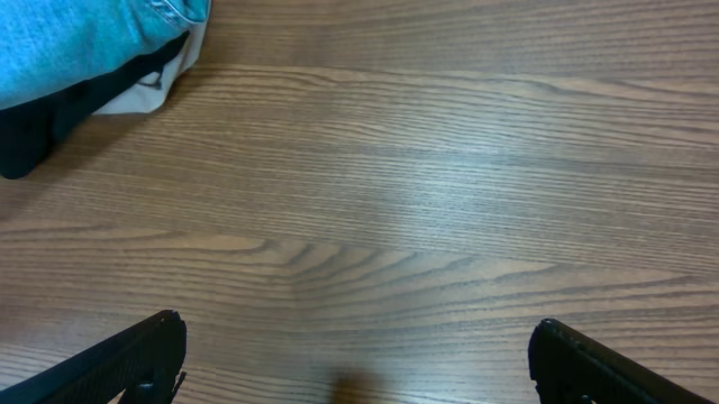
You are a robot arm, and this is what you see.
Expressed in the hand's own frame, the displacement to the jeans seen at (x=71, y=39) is 17.8cm to the left, 6.5cm up and 17.2cm forward.
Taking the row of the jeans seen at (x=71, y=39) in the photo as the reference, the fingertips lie below it.
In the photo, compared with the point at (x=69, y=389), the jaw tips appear higher.
